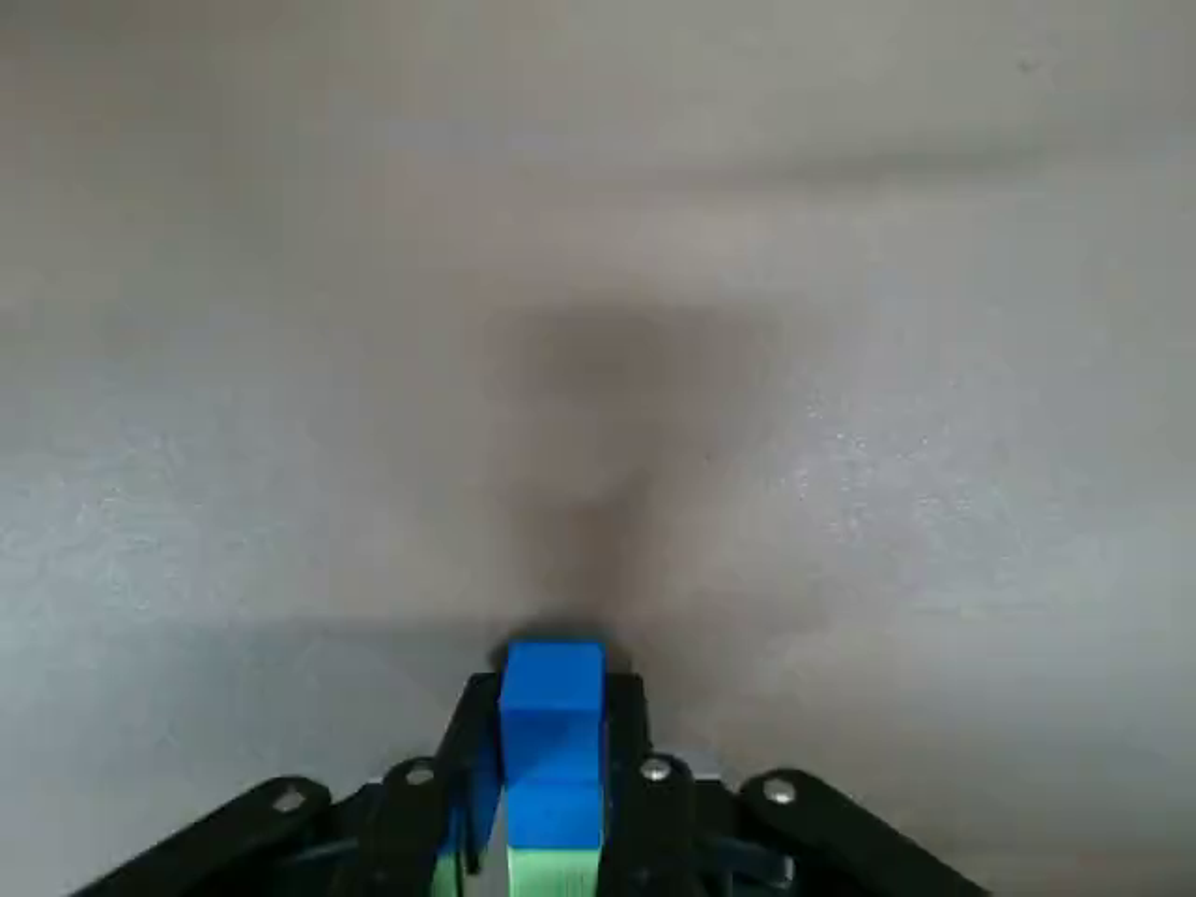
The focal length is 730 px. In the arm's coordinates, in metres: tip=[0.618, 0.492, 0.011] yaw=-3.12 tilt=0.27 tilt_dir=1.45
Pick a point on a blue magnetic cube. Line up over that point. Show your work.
Blue magnetic cube: at (554, 684)
Where the gripper would land: (560, 705)
Gap right in the picture ≈ 0.000 m
Gap up in the picture ≈ 0.017 m
Picture right, in the arm's axes = (cos(yaw), sin(yaw)) = (cos(-3.12), sin(-3.12)) = (-1.000, -0.022)
Picture up, in the arm's axes = (-sin(yaw), cos(yaw)) = (0.022, -1.000)
Move = gap right * picture right + gap up * picture up = 0.000 * (-1.000, -0.022) + 0.017 * (0.022, -1.000) = (0.000, -0.017) m
New position = tip + move = (0.618, 0.492) + (0.000, -0.017) = (0.618, 0.475) m
Length of the move = sqrt(0.000^2 + (-0.017)^2) = 0.017 m
Lined up before moving (within 0.02 m)? 0.017 < 0.02, so yes
